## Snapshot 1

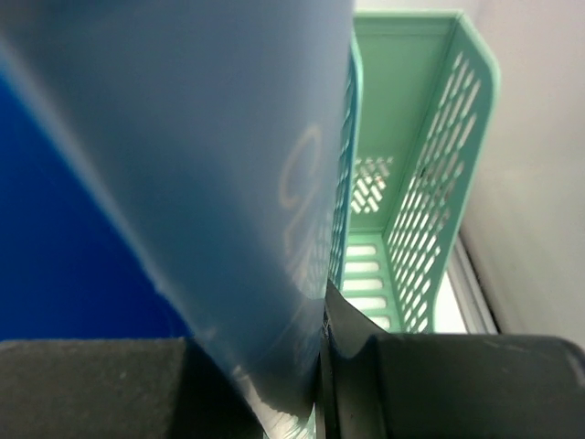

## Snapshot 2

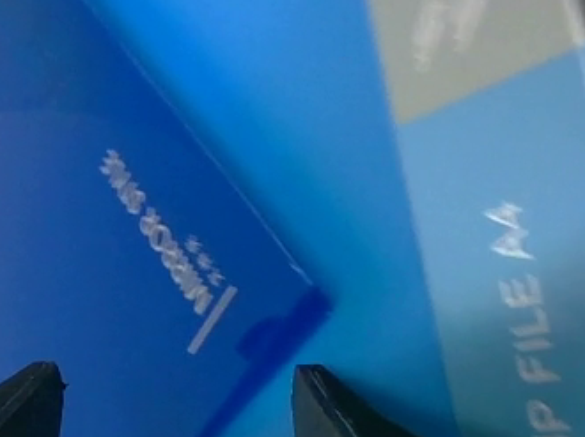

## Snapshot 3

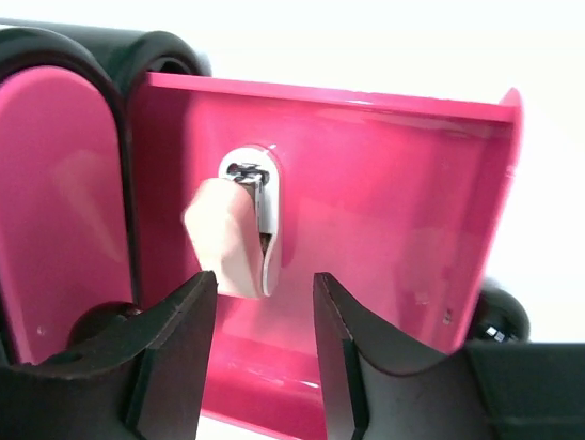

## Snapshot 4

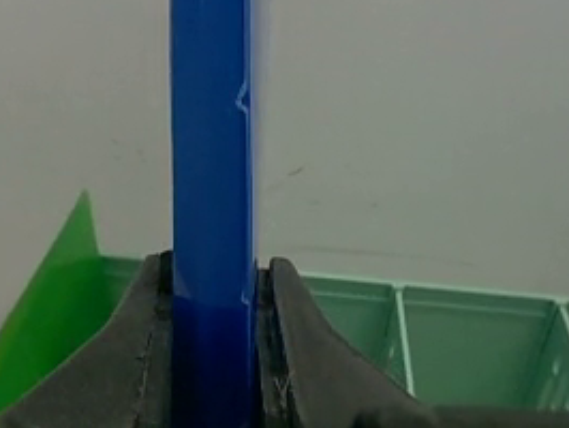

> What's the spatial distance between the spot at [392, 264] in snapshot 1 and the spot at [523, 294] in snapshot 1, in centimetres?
My estimate is 16.0 centimetres.
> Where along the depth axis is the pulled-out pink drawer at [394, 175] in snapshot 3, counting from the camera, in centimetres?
That's 17.7 centimetres.
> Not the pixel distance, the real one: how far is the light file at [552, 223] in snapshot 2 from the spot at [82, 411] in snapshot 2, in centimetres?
Best guess: 13.8 centimetres.
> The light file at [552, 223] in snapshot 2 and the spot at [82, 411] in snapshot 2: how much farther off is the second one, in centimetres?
7.5 centimetres.
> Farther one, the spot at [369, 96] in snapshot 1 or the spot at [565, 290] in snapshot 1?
The spot at [565, 290] in snapshot 1 is more distant.
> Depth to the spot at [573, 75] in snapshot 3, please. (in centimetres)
It's 14.8 centimetres away.
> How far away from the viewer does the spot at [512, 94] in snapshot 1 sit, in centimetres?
Its depth is about 41.6 centimetres.
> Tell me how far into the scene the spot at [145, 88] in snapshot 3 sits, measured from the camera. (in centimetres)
I'd estimate 15.3 centimetres.
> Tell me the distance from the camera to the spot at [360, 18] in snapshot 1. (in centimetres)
25.4 centimetres from the camera.
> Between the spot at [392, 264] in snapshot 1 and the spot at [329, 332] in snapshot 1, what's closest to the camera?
the spot at [329, 332] in snapshot 1
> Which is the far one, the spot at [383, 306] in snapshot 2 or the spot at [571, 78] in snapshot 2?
The more distant is the spot at [383, 306] in snapshot 2.
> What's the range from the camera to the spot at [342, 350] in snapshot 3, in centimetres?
I'd say 7.7 centimetres.
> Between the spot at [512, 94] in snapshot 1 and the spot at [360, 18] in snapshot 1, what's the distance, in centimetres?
About 26.3 centimetres.
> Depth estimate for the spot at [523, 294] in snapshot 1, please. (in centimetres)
Somewhere near 41.8 centimetres.
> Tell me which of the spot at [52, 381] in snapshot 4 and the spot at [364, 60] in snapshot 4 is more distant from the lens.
Farther: the spot at [364, 60] in snapshot 4
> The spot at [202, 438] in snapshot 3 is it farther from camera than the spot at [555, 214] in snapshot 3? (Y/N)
Y
